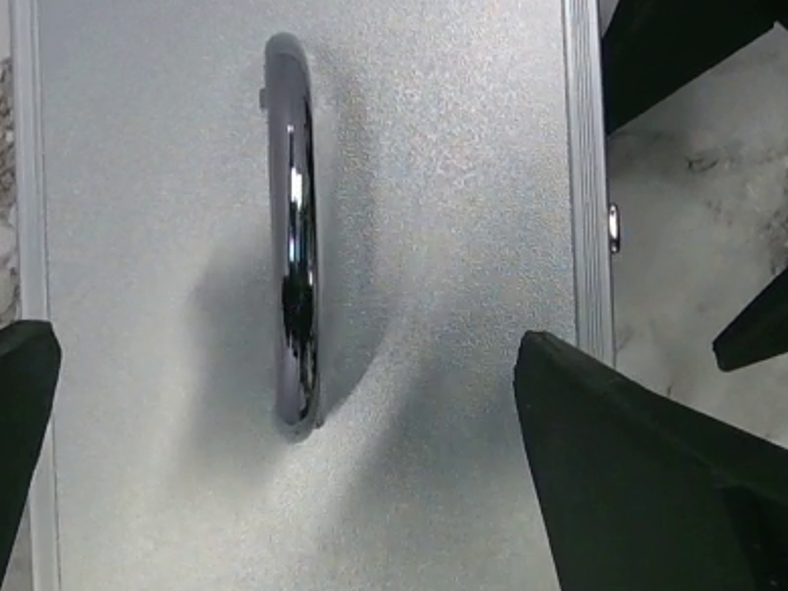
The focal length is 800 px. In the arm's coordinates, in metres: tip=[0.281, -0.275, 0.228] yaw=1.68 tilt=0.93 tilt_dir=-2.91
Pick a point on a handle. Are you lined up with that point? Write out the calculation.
Handle: pixel (286, 100)
Spot straight below the gripper: (290, 347)
Error right in the image: about 0.000 m
Error up in the image: about 0.051 m
Image right, in the arm's axes = (cos(yaw), sin(yaw)) = (cos(1.68), sin(1.68)) = (-0.109, 0.994)
Image up, in the arm's axes = (-sin(yaw), cos(yaw)) = (-0.994, -0.109)
Move = error right * image right + error up * image up = 0.000 * (-0.109, 0.994) + 0.051 * (-0.994, -0.109) = (-0.051, -0.006) m
Goal = tip + move = (0.281, -0.275) + (-0.051, -0.006) = (0.230, -0.281) m
Distance to move = sqrt((-0.051)^2 + (-0.006)^2) = 0.051 m
Lined up (within 0.02 m)? 0.051 >= 0.02, so no
